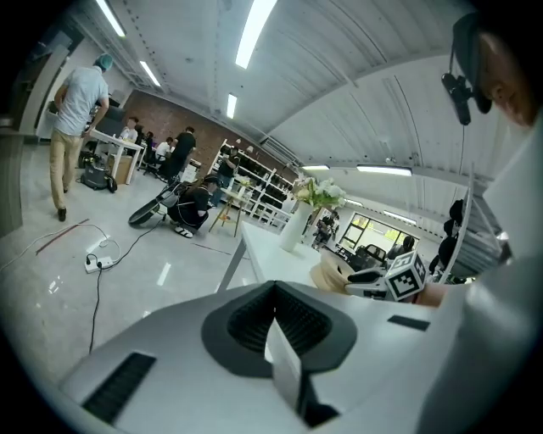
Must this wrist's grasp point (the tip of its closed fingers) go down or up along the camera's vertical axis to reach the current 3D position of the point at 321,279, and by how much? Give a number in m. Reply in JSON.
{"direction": "down", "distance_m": 0.148}

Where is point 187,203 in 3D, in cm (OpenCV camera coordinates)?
(-103.1, -18.1, 139.6)

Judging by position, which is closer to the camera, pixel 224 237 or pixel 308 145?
pixel 224 237

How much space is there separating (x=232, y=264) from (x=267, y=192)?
4163 mm

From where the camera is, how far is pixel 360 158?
8.497 ft

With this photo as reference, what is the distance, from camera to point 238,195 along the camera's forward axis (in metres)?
2.154

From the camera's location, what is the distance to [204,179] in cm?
155.8

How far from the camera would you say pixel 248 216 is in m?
4.477

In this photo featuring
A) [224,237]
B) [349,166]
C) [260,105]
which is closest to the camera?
[224,237]

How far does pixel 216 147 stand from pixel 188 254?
13.141 ft

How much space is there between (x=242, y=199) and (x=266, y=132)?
304.4cm

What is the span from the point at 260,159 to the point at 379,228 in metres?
5.131

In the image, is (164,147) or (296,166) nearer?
(164,147)

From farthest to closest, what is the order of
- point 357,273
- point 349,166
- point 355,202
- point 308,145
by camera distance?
point 355,202 > point 308,145 > point 349,166 > point 357,273

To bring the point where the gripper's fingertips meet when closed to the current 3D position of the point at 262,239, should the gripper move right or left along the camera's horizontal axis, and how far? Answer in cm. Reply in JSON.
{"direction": "left", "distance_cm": 4.8}

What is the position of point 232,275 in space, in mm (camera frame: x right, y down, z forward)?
(-234, 346, 704)

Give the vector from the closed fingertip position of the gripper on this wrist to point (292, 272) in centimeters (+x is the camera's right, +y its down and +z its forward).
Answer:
(6.2, 13.0, 29.4)

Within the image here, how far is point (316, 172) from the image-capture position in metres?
4.703

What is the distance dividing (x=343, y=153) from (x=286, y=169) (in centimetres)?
235.8

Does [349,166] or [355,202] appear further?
[355,202]

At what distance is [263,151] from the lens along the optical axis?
4.369 m

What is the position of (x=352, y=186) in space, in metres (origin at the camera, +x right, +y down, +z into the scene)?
(2.949, -1.158, 4.129)

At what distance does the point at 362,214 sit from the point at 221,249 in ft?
16.929

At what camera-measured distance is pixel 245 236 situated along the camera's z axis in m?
0.535

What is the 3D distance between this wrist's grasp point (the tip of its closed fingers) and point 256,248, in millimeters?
342

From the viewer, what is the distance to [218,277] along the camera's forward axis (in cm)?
120.3

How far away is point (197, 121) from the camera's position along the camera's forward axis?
337.5 cm
